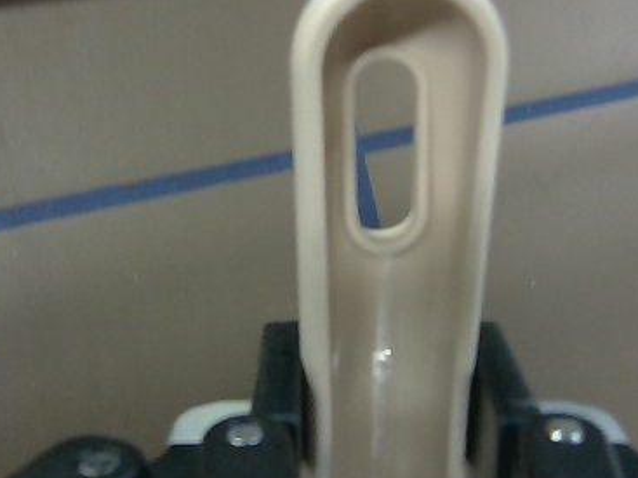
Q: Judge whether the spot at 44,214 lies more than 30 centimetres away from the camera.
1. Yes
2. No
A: 1.
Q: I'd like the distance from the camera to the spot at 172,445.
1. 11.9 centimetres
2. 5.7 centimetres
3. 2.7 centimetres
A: 1.
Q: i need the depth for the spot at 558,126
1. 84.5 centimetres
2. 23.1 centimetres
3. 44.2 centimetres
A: 3.
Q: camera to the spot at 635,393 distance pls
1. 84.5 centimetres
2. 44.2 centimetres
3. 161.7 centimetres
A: 2.
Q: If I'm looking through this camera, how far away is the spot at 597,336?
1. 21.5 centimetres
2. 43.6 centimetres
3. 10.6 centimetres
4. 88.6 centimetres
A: 2.
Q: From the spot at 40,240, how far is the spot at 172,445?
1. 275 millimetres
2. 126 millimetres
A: 1.
